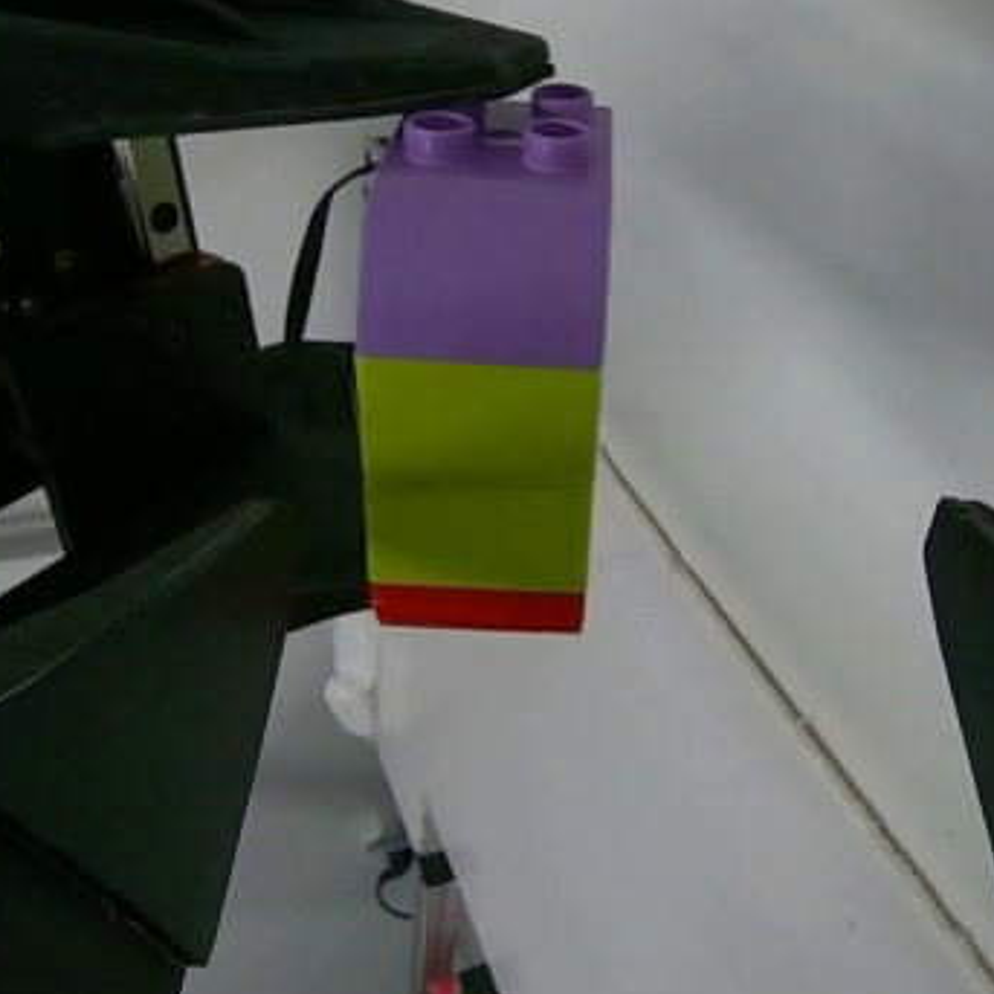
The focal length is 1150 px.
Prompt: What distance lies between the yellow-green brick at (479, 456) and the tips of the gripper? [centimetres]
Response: about 2.0 centimetres

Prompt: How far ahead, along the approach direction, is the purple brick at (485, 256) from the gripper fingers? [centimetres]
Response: about 2.3 centimetres

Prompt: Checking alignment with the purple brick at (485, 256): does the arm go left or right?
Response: left

